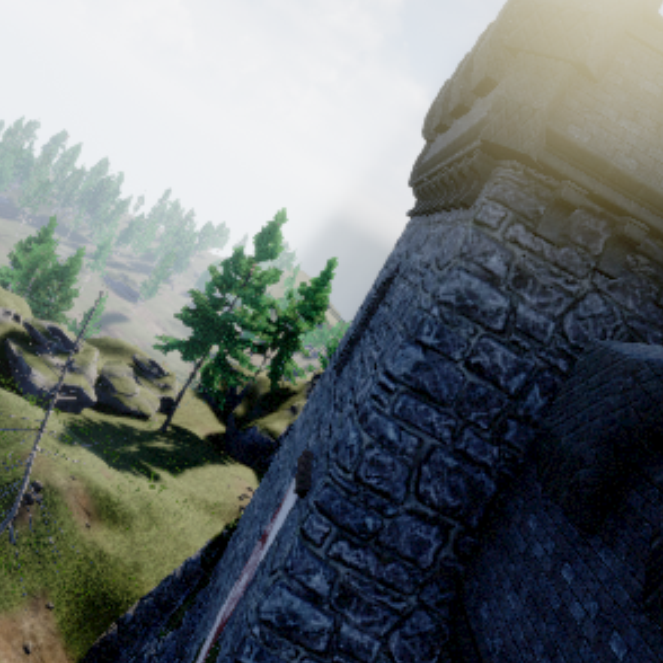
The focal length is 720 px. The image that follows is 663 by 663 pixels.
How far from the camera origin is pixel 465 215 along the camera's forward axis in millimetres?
10848

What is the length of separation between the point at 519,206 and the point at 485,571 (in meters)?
4.81

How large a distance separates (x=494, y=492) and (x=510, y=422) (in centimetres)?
98

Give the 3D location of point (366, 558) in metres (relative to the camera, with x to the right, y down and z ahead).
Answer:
(0.53, 2.98, 10.50)

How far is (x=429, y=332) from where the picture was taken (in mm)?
10143

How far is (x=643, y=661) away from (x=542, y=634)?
68.5 inches

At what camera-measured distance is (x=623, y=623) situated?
6.62m

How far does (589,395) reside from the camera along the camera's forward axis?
8006 millimetres

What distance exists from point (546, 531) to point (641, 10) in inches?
268

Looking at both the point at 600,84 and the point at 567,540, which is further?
the point at 600,84

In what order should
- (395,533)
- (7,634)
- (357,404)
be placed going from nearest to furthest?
(395,533) → (357,404) → (7,634)

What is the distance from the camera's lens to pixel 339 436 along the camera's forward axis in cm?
1150

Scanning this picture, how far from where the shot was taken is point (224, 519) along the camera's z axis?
1254 inches

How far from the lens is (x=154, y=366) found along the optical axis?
148ft

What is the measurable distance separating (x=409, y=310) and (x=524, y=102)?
3.70 meters

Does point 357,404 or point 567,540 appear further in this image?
point 357,404

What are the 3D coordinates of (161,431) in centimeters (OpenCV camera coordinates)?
(-845, 471, 3865)

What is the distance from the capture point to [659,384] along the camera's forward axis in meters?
7.45

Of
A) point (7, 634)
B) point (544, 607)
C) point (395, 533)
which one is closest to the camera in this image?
point (544, 607)

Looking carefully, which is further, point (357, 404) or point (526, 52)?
point (357, 404)

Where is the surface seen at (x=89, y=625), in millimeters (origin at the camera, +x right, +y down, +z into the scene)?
(-6579, 7859, 22191)

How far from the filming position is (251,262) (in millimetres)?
38751

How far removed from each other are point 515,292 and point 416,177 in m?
10.1
